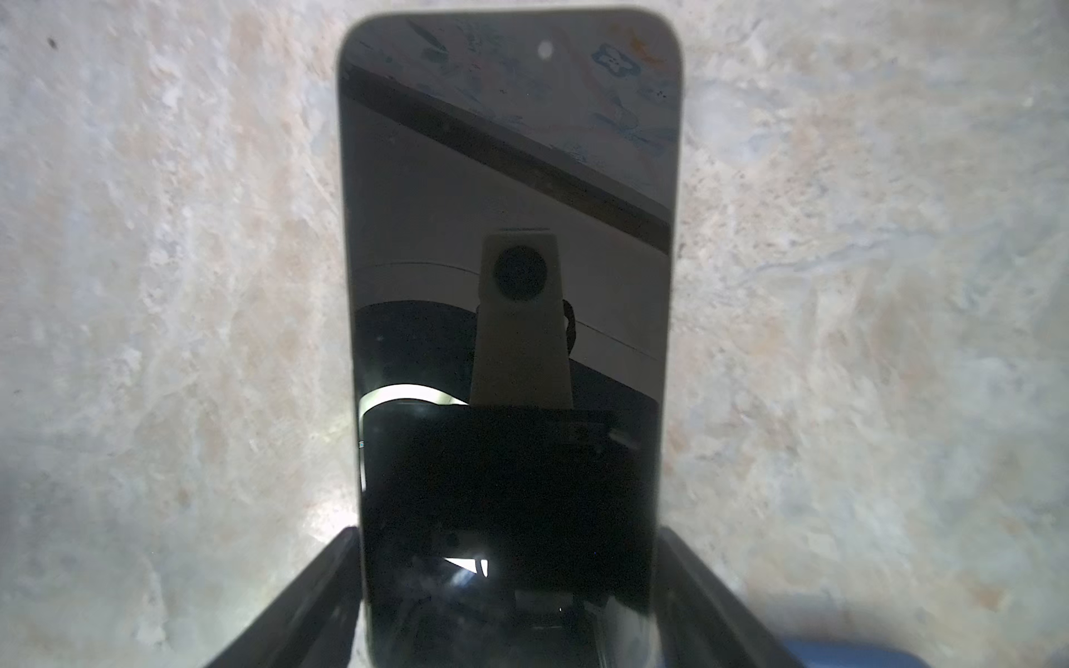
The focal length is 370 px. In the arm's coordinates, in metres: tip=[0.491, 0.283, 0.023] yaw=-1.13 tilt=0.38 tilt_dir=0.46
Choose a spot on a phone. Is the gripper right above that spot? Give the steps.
Phone: pixel (510, 119)
Where the gripper would land: (502, 548)
Error right in the picture ≈ 0.002 m
Error up in the picture ≈ 0.093 m
Picture right, in the arm's axes = (cos(yaw), sin(yaw)) = (cos(-1.13), sin(-1.13)) = (0.427, -0.904)
Picture up, in the arm's axes = (-sin(yaw), cos(yaw)) = (0.904, 0.427)
Move = error right × picture right + error up × picture up = 0.002 × (0.427, -0.904) + 0.093 × (0.904, 0.427) = (0.085, 0.038) m
Goal = tip + move = (0.491, 0.283) + (0.085, 0.038) = (0.576, 0.321) m
Distance to move = √(0.085² + 0.038²) = 0.093 m
Lined up (within 0.02 m)? 0.093 ≥ 0.02, so no
